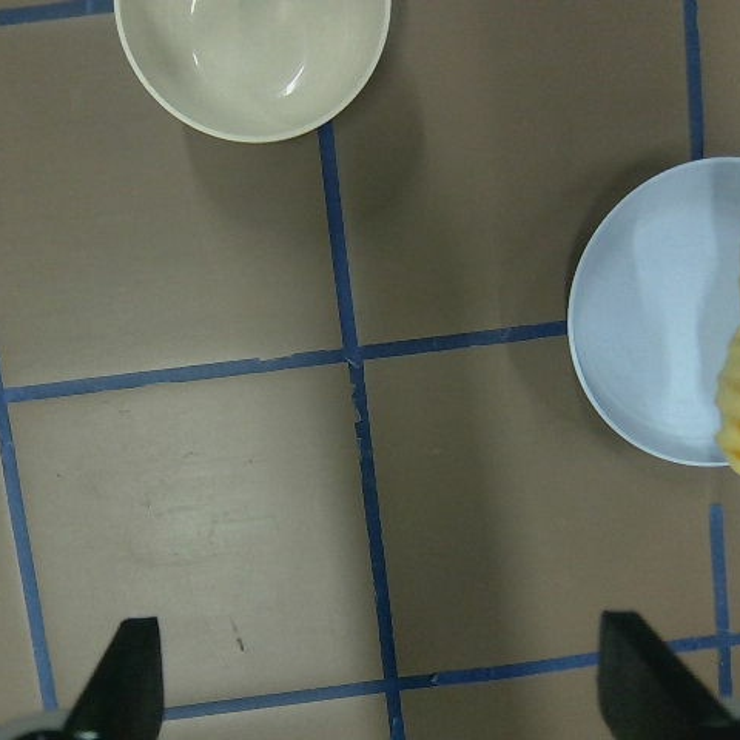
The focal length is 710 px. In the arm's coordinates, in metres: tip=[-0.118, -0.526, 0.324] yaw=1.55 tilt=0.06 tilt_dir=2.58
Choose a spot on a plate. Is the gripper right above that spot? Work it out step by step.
Plate: pixel (652, 316)
Where the gripper would land: (327, 428)
Gap right in the picture ~ 0.221 m
Gap up in the picture ~ 0.071 m
Picture right, in the arm's axes = (cos(yaw), sin(yaw)) = (cos(1.55), sin(1.55)) = (0.021, 1.000)
Picture up, in the arm's axes = (-sin(yaw), cos(yaw)) = (-1.000, 0.021)
Move = gap right * picture right + gap up * picture up = 0.221 * (0.021, 1.000) + 0.071 * (-1.000, 0.021) = (-0.066, 0.222) m
Goal = tip + move = (-0.118, -0.526) + (-0.066, 0.222) = (-0.184, -0.304) m
Distance to move = sqrt((-0.066)**2 + 0.222**2) = 0.232 m
Lined up (within 0.02 m)? 0.232 >= 0.02, so no
